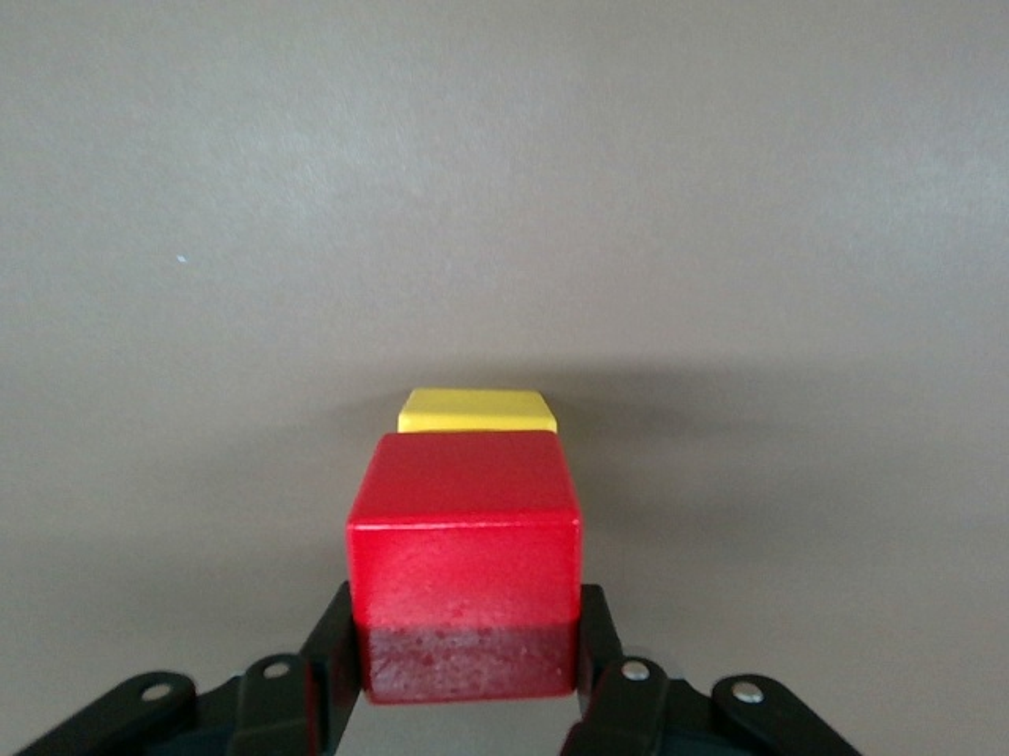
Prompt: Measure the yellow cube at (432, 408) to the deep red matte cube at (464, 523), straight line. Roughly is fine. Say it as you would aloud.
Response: Eight centimetres.

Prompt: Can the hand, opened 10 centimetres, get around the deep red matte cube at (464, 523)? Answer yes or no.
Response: Yes.

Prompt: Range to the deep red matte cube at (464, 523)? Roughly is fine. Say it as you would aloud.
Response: Thirteen centimetres.

